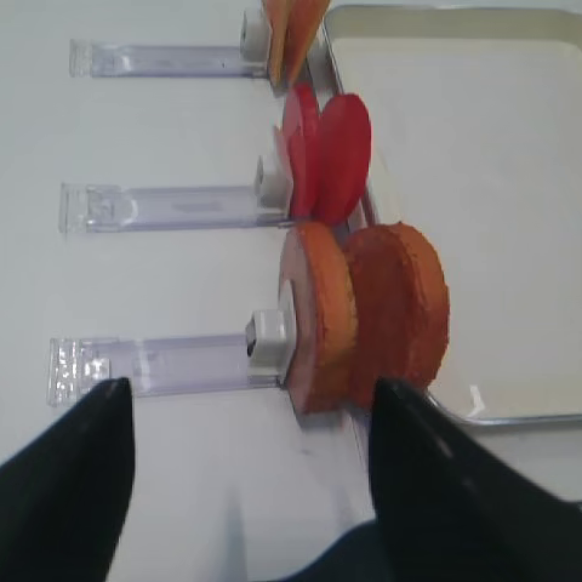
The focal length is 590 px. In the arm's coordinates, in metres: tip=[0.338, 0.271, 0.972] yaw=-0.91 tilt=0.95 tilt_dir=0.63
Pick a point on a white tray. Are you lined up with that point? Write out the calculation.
White tray: pixel (502, 109)
Where the gripper would land if it went straight down: (226, 548)
Offset right in the picture ≈ 0.215 m
Offset up in the picture ≈ 0.321 m
Picture right, in the arm's axes = (cos(yaw), sin(yaw)) = (cos(-0.91), sin(-0.91)) = (0.614, -0.790)
Picture up, in the arm's axes = (-sin(yaw), cos(yaw)) = (0.790, 0.614)
Move = offset right × picture right + offset up × picture up = 0.215 × (0.614, -0.790) + 0.321 × (0.790, 0.614) = (0.386, 0.027) m
Goal = tip + move = (0.338, 0.271) + (0.386, 0.027) = (0.724, 0.298) m
Length of the move = √(0.386² + 0.027²) = 0.387 m
Lined up (within 0.02 m)? 0.387 ≥ 0.02, so no
